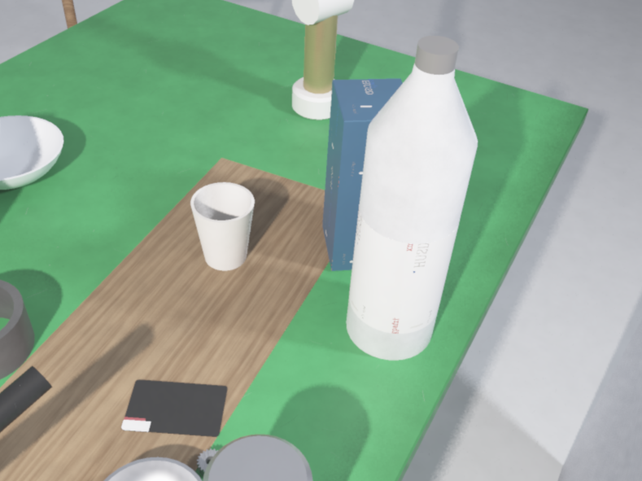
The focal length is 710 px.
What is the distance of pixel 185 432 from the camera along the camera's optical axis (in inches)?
24.35

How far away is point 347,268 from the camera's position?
0.776 m

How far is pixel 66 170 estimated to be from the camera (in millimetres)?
886

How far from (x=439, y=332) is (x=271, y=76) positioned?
540mm

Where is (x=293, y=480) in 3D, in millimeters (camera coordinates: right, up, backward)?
(-19, -161, -473)

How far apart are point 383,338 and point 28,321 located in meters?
0.337

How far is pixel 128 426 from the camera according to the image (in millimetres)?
620

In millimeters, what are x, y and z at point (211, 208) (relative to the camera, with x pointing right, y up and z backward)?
(-118, 34, -767)

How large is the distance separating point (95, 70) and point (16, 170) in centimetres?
26.3

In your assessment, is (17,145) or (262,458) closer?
(262,458)

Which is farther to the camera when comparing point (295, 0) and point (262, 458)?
point (295, 0)

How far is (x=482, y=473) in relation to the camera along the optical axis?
1.569 meters

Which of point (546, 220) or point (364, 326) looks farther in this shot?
point (546, 220)

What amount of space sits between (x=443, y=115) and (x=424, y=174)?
0.152 ft

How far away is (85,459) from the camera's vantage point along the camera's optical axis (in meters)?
0.596

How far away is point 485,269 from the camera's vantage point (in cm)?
79.1

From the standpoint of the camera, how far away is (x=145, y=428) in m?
0.619
